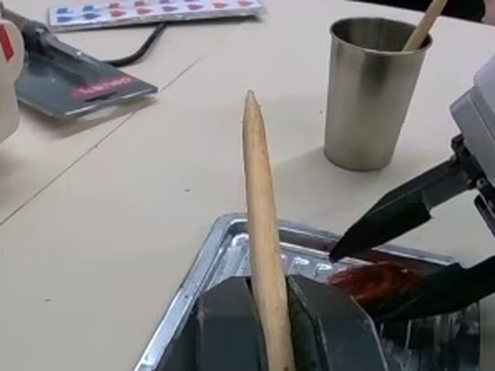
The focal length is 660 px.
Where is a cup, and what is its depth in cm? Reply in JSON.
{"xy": [374, 74], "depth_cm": 41.3}
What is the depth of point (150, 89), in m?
0.520
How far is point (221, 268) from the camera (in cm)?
36.5
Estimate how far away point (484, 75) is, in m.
0.252
